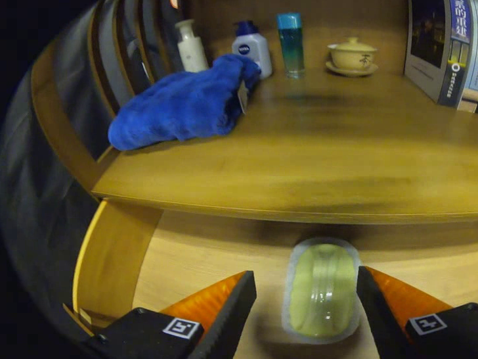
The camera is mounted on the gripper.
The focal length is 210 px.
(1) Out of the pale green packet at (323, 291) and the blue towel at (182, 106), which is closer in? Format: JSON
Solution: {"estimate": "pale green packet"}
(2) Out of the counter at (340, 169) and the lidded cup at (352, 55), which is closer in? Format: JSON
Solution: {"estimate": "counter"}
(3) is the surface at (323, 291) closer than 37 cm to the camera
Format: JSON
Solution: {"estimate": true}
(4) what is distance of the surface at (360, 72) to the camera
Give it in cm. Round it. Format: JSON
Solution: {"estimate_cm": 27}
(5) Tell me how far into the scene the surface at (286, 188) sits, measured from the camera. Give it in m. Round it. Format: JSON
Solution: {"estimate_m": 0.15}
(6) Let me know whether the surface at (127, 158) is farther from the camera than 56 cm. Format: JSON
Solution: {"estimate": false}
